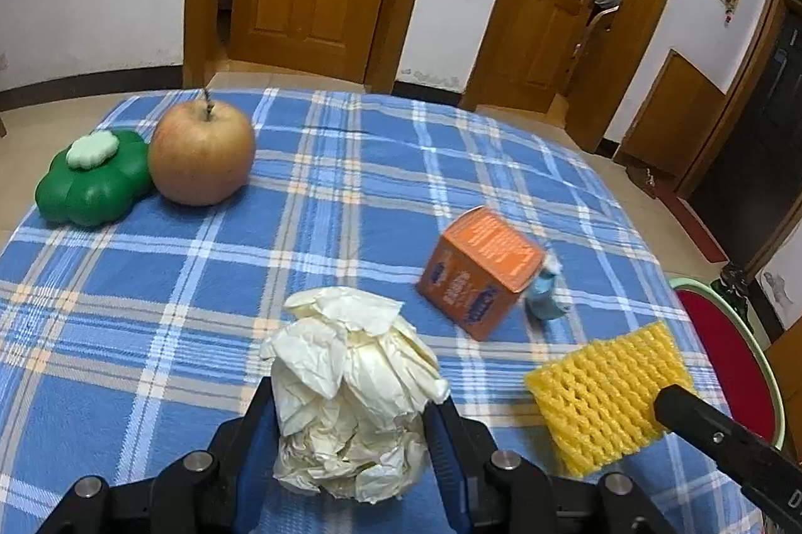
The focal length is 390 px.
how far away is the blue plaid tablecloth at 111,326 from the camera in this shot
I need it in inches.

6.5 in

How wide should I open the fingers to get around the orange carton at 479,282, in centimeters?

4.9 cm

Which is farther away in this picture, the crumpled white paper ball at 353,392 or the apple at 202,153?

the apple

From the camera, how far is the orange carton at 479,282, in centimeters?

18.1 cm

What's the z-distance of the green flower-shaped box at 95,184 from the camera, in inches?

7.6 in

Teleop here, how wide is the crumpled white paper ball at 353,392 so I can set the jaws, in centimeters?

4.5 cm

